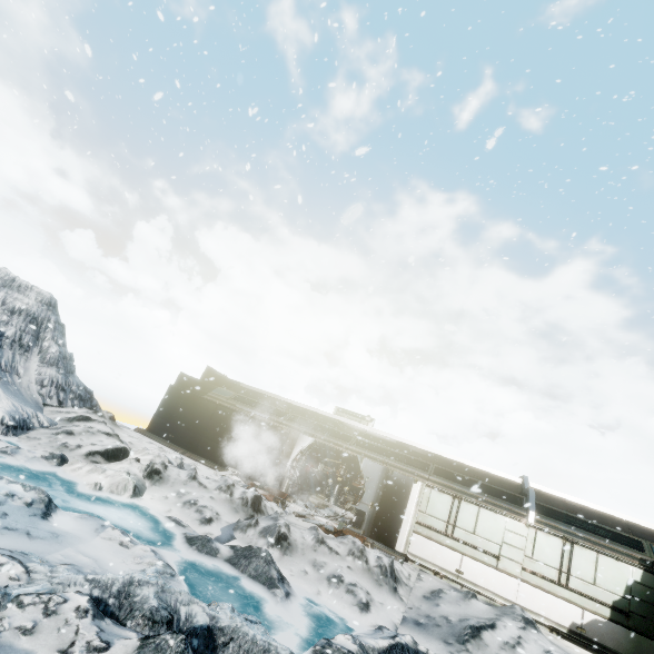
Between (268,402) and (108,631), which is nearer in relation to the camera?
(108,631)

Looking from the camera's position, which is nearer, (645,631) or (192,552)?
(192,552)

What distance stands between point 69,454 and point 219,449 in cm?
697

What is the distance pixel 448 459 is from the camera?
54.8ft

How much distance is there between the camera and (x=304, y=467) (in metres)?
25.8

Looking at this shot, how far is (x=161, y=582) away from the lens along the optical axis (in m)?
5.25

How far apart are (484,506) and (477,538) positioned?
1.13 metres

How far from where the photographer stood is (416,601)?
10217 mm

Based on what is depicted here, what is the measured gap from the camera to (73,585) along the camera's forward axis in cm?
457

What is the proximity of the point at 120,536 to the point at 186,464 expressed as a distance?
8.28 meters

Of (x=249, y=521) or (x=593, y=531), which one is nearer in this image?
(x=249, y=521)

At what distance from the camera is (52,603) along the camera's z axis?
13.1 feet

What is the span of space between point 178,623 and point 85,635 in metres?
1.39

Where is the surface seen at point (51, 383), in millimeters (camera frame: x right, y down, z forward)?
(-12876, 2719, 16142)

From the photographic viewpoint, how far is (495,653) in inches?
322

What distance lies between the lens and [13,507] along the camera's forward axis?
21.0 ft

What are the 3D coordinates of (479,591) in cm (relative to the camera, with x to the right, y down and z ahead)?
(522, 913, 1206)

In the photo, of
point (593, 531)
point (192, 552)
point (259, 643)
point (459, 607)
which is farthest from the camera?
point (593, 531)

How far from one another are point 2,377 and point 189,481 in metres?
9.39

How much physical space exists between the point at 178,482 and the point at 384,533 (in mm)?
8058

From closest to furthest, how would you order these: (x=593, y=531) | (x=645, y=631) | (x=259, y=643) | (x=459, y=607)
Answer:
(x=259, y=643) < (x=459, y=607) < (x=645, y=631) < (x=593, y=531)

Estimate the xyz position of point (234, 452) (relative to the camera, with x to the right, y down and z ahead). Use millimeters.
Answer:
(-4526, 6157, 16887)

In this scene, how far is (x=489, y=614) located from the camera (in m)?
9.78
